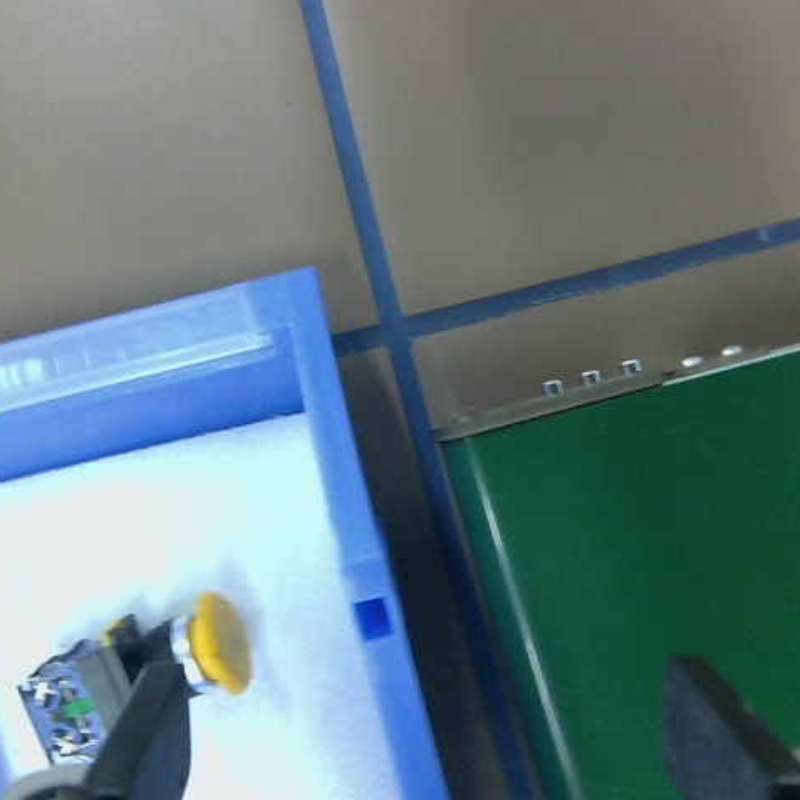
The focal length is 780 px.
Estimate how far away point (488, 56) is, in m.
0.34
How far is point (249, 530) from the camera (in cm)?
31.1
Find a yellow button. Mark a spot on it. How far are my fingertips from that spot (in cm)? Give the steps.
Where the fingertips would meet: pixel (418, 679), depth: about 16.0 cm
Yellow button: pixel (217, 631), depth: about 28.3 cm
Forward = object depth - fingertip depth = 28.3 - 16.0 = 12.3 cm
Right of the fingertips: about -6.4 cm
Down from the fingertips: about 2.7 cm
Distance = sqrt(forward^2 + right^2 + down^2) = sqrt(12.3^2 + (-6.4)^2 + 2.7^2) = 14.1 cm
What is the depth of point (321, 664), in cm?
31.0
